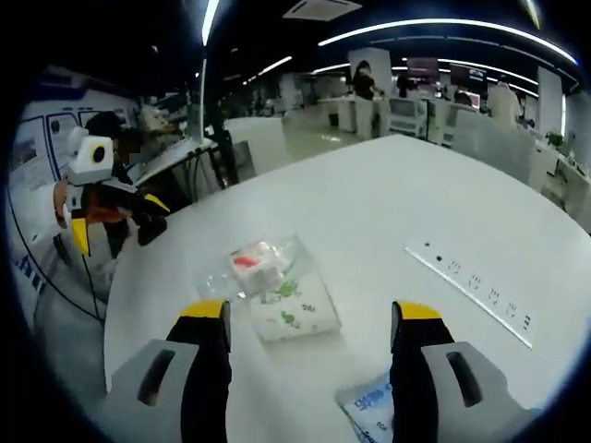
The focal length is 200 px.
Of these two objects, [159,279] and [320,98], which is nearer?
[159,279]

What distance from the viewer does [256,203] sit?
45.1cm

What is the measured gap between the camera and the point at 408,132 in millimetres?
2281

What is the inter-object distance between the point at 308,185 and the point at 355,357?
0.39m

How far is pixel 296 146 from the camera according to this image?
342.8cm

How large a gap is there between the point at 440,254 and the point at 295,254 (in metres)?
0.22

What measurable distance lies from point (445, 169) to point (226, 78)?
17.039 ft

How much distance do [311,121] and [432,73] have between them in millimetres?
3352

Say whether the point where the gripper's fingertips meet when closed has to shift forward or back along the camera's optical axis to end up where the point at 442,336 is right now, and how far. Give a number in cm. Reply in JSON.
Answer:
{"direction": "back", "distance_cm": 7.6}

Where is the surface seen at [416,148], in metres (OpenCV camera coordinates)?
(0.427, -0.260, 0.638)

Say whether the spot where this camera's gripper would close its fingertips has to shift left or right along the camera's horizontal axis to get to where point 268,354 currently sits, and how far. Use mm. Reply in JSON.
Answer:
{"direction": "left", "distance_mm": 54}

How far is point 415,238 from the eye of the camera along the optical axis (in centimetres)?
28.7

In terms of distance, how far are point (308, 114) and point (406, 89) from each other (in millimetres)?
3018

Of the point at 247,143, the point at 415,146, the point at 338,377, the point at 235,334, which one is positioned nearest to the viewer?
the point at 338,377

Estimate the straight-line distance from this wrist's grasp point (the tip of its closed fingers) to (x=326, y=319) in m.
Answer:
0.06

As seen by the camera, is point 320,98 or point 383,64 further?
point 320,98

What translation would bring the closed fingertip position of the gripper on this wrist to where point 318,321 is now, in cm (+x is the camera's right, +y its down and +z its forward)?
(0.0, 4.5, 3.7)

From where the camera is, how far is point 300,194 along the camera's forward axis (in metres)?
0.46

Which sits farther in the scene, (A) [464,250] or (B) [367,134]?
(B) [367,134]

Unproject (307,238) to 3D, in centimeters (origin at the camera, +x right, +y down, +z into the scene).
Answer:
(0.1, 3.9, 33.1)

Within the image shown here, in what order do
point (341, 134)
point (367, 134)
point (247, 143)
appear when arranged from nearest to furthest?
1. point (247, 143)
2. point (367, 134)
3. point (341, 134)

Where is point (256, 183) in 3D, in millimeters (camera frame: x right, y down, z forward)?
(-144, -92, 543)

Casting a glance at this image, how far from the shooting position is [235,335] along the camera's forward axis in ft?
0.65

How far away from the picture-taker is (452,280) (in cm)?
20.7

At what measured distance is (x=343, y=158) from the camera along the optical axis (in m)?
0.61

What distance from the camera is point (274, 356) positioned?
0.17 m

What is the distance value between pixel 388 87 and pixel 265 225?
4674 mm
